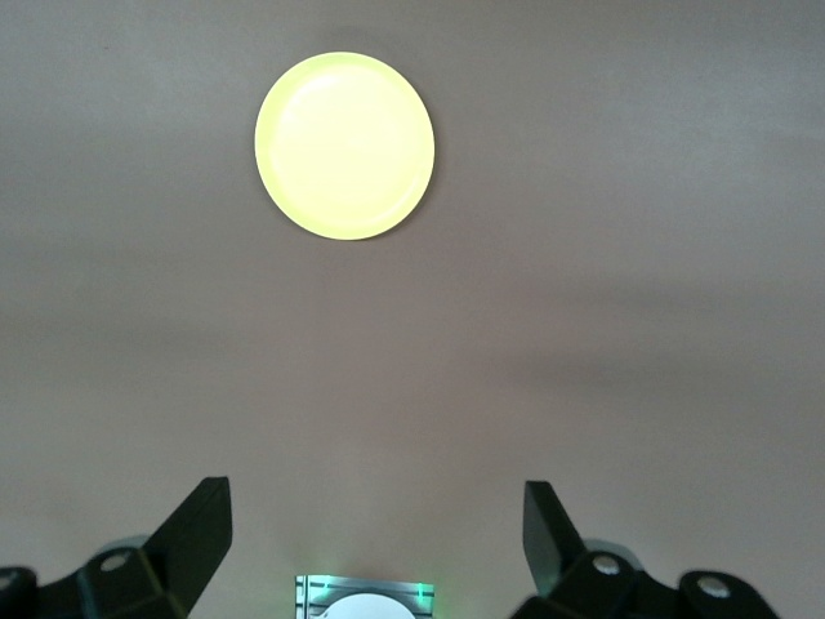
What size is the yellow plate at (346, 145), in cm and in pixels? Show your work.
Real size: about 18.7 cm
Opposite edges: (344, 52), (344, 239)
Size in pixels = 239 - 52 = 187 px
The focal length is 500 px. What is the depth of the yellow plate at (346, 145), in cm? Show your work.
Depth = focal length * real size / size in pixels = 500 * 18.7 / 187 = 50.0 cm
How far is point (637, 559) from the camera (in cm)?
67.4
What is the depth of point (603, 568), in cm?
10.2
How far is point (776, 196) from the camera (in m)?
0.537
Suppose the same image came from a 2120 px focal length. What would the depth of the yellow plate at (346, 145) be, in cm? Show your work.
Depth = focal length * real size / size in pixels = 2120 * 18.7 / 187 = 212.0 cm
